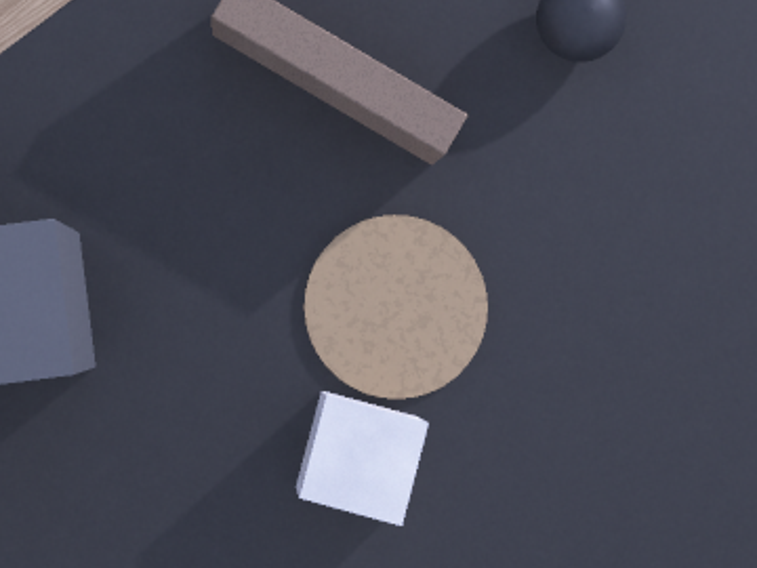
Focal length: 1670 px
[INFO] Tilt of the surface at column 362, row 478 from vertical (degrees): 90
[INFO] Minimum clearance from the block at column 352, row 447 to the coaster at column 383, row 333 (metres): 0.004
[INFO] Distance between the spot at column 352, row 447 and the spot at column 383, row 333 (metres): 0.070
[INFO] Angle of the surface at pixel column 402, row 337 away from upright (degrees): 90
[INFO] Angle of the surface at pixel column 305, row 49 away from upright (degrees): 90
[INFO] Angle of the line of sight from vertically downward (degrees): 5
